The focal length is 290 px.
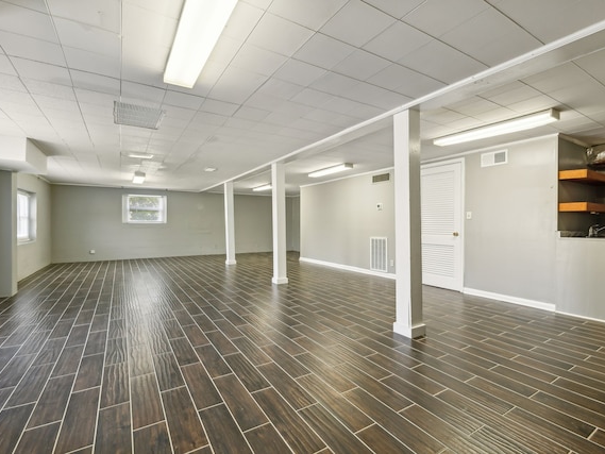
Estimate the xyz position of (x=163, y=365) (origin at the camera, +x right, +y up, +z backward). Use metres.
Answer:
(-1.19, -1.19, -2.51)

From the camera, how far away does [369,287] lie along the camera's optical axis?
5.45 meters

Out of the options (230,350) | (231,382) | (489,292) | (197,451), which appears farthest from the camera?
(489,292)

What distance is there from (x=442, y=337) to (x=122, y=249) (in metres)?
10.3

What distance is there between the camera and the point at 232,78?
2.49 metres

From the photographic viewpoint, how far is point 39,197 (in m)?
7.73

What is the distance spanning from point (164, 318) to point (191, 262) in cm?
588

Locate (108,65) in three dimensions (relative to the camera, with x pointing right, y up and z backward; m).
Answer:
(-1.51, 1.26, -2.28)

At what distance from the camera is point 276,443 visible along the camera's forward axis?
1570 mm

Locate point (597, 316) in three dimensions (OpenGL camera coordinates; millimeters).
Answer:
(3698, -1120, -3534)

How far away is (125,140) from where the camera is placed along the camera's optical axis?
442 cm

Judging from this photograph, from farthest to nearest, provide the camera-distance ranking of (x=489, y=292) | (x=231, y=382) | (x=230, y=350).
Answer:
(x=489, y=292), (x=230, y=350), (x=231, y=382)

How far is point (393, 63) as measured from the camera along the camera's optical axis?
2202 millimetres

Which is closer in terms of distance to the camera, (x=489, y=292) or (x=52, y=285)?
(x=489, y=292)

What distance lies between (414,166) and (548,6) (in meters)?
1.52

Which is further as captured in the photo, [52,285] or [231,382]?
[52,285]

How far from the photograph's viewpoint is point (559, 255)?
151 inches

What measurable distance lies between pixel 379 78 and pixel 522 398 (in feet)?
8.62

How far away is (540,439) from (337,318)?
7.50ft

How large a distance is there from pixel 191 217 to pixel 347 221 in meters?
6.32

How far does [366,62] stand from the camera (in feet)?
7.22

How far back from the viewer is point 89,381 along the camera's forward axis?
2259 mm

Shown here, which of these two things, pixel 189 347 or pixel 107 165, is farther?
pixel 107 165
